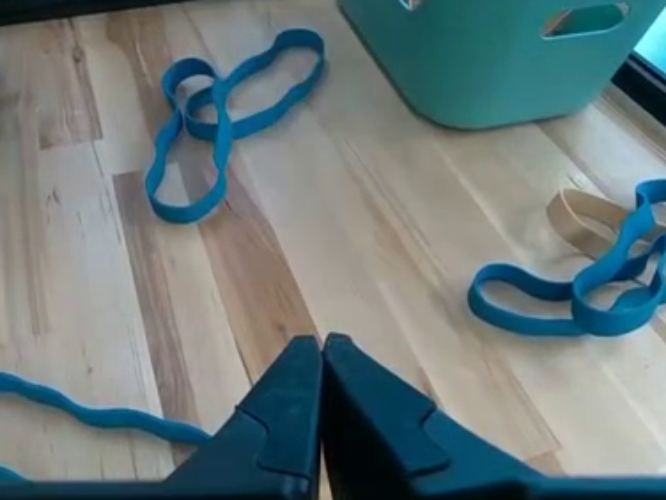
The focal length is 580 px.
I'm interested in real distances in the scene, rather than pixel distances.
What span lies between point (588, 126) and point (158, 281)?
338mm

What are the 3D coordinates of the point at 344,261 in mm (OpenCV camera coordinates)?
(6, 7, 341)

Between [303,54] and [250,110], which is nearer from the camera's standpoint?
[250,110]

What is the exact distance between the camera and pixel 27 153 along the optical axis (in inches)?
14.63

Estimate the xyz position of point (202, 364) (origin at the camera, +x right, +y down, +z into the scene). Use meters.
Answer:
(-0.066, 0.058, 0.285)

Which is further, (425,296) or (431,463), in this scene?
(425,296)

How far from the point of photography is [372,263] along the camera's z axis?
13.47 inches

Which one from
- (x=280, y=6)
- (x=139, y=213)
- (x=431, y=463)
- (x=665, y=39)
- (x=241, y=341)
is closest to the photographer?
(x=431, y=463)

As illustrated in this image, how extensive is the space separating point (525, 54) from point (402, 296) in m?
0.176

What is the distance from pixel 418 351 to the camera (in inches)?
12.06

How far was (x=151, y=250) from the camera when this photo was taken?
0.329 meters

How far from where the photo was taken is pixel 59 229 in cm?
33.2

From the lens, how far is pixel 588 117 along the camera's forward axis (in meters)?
0.460

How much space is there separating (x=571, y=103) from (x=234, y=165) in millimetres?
250

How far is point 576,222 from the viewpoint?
1.186 ft

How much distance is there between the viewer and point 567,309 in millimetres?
332

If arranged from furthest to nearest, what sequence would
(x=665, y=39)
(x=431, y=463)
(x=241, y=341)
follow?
(x=665, y=39) → (x=241, y=341) → (x=431, y=463)

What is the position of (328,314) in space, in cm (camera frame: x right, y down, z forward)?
(-0.3, 3.5, 31.5)

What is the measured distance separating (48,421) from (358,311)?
16.6 cm

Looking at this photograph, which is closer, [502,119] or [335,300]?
[335,300]

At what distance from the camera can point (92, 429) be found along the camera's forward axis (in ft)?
0.832

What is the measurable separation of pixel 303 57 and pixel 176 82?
0.365 ft

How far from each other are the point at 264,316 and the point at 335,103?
7.97 inches
